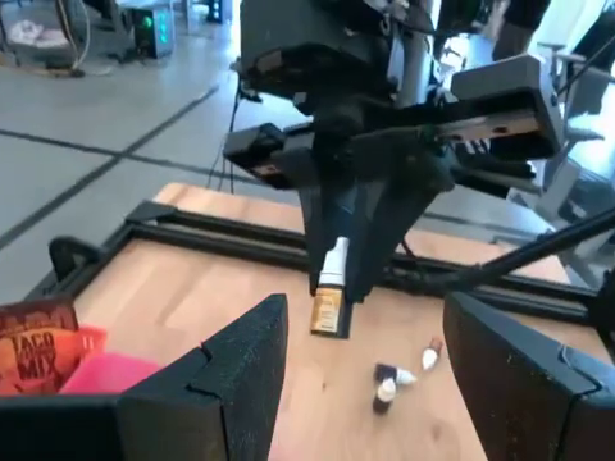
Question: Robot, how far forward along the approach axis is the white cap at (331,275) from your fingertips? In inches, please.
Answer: 3.3 inches.

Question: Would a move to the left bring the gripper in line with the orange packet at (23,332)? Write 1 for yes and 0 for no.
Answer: 1

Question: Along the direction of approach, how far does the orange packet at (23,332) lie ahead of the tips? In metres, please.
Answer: 0.221 metres.

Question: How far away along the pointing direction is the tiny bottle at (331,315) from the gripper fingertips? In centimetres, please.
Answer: 7.0 centimetres.

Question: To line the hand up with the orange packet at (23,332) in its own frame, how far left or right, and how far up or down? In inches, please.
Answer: 11.1 inches to the left, then 6.1 inches down.

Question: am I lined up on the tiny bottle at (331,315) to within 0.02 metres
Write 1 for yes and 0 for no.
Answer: 0

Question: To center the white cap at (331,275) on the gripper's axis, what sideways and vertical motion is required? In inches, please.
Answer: 0.3 inches to the left, then 1.2 inches down.

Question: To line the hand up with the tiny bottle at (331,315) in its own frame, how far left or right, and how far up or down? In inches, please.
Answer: 0.3 inches to the left, then 1.8 inches down.

